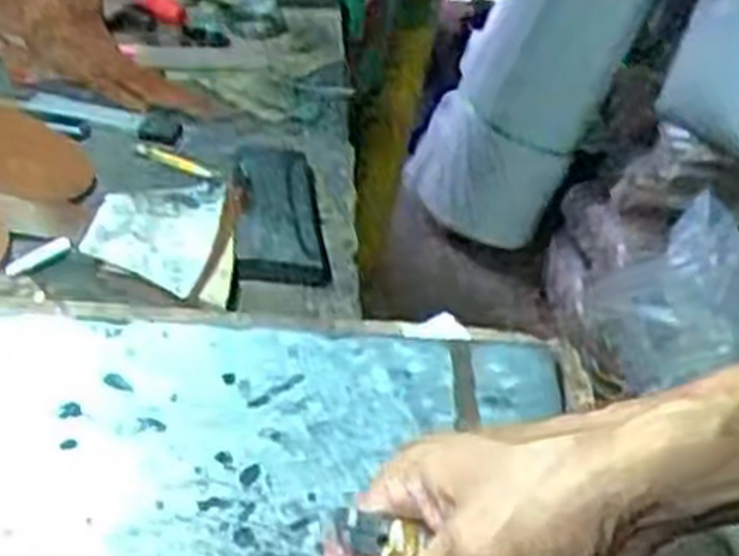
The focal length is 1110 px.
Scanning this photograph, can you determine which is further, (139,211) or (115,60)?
(115,60)

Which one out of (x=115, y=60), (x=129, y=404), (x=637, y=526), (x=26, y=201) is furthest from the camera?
(x=115, y=60)

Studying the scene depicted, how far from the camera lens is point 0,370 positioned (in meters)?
0.53

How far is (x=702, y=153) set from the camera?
6.499ft

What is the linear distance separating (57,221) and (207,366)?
0.632 feet

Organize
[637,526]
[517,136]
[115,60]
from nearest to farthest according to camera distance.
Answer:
[637,526] → [115,60] → [517,136]

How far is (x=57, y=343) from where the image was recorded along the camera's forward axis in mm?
547

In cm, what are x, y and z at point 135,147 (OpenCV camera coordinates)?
(-16.1, -9.0, 76.2)

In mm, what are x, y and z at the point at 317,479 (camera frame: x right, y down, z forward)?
(-23, 90, 499)

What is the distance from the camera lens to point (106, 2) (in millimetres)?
938

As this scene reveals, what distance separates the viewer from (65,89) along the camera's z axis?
817 millimetres

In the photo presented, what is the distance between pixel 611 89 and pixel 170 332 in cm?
196.4

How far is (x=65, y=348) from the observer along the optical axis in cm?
54.5

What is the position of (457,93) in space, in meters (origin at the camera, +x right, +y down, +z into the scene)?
(0.184, -0.385, 2.308)

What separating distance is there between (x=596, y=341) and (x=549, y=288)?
395 mm

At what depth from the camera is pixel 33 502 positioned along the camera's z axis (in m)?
0.47

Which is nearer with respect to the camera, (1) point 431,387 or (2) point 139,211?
(1) point 431,387

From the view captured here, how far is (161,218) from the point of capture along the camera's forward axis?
2.209 ft

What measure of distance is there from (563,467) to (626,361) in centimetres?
140.0

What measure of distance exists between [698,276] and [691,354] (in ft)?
0.48

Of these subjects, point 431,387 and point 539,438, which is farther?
point 431,387

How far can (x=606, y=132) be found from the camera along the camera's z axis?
2.46 metres

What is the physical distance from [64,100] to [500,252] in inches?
65.16
